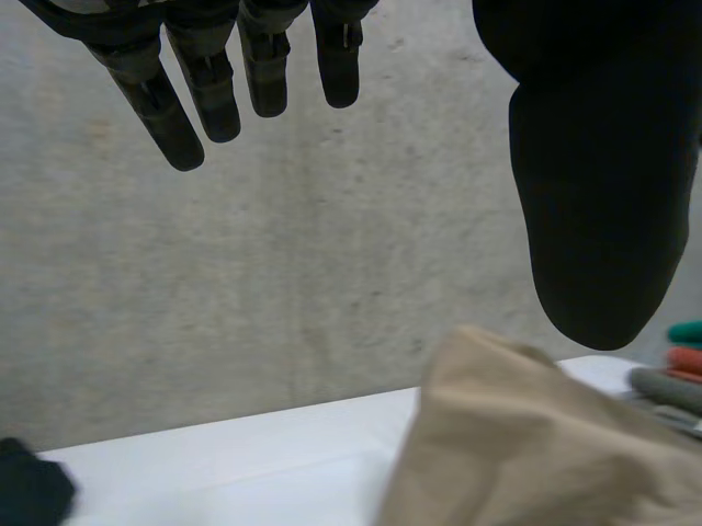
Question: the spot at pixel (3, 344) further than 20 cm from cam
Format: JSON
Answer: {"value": true}

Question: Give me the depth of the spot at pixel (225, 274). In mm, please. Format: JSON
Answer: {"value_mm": 612}

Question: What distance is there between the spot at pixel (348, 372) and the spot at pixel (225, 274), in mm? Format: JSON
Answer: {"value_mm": 249}

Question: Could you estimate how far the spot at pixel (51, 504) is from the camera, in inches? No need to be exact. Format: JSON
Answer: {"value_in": 15}

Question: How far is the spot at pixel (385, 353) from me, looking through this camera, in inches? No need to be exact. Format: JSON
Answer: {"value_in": 28}

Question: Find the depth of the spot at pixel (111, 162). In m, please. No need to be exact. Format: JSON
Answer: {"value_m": 0.55}

